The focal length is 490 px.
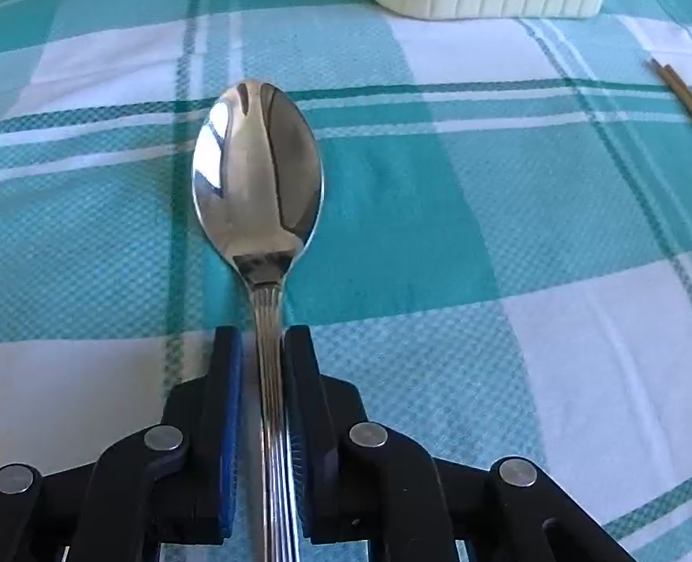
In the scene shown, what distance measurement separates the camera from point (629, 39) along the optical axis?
23.7 cm

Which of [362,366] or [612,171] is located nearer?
[362,366]

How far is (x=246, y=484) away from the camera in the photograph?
10.8 centimetres

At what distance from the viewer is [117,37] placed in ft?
0.644

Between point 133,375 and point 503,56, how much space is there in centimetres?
20.6

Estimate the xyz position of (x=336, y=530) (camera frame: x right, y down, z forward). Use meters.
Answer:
(0.000, 0.038, 0.068)

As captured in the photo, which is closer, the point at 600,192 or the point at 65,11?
the point at 600,192

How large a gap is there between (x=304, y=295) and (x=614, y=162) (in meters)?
0.141

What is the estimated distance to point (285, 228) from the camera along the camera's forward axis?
5.41 inches

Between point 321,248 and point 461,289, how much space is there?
44mm

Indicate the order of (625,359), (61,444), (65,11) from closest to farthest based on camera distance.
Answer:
(61,444) → (625,359) → (65,11)

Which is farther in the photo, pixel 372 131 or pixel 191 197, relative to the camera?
pixel 372 131

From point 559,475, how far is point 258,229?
111 mm

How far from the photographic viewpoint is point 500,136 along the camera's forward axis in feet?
0.586

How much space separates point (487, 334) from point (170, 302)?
91mm

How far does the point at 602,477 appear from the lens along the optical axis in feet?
0.384

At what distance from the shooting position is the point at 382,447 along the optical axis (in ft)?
0.255

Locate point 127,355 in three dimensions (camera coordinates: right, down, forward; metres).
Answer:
(-0.059, 0.022, 0.123)

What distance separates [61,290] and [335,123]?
113 mm

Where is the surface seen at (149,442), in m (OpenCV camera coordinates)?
(-0.031, 0.028, 0.073)

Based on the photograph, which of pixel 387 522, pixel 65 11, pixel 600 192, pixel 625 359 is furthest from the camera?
pixel 65 11

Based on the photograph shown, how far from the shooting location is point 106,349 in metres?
0.123

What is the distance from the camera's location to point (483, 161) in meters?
0.171
